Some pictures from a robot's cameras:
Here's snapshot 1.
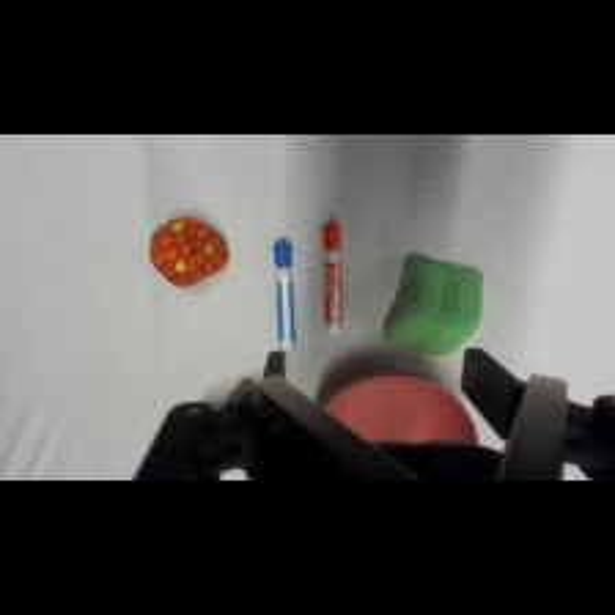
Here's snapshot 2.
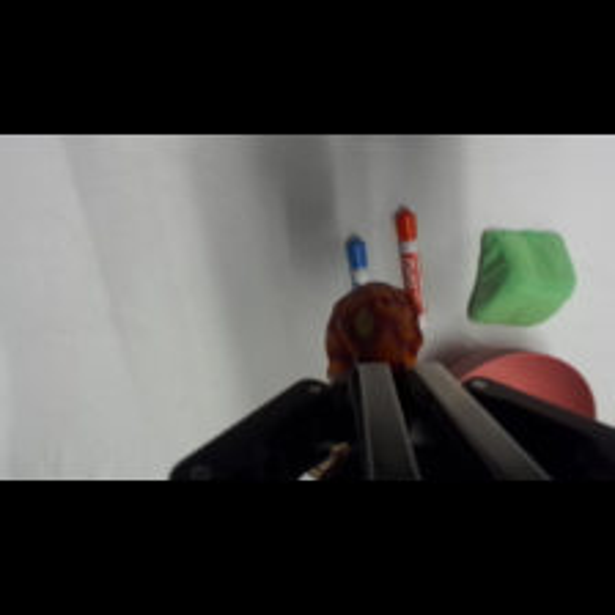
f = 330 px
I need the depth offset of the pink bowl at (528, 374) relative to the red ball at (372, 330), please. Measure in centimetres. About 23 cm further away.
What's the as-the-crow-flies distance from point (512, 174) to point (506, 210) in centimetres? It's about 3 cm.
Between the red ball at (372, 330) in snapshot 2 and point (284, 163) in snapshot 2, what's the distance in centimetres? Estimated: 24 cm.
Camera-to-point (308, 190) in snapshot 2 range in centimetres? Roughly 32 cm from the viewpoint.
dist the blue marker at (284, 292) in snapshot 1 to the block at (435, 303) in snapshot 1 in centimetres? 16 cm or so.
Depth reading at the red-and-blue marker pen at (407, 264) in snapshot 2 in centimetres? It's roughly 33 cm from the lens.
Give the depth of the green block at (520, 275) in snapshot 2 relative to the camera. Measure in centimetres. Depth: 31 cm.
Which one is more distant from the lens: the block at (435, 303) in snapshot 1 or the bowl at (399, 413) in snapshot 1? The farther one is the bowl.
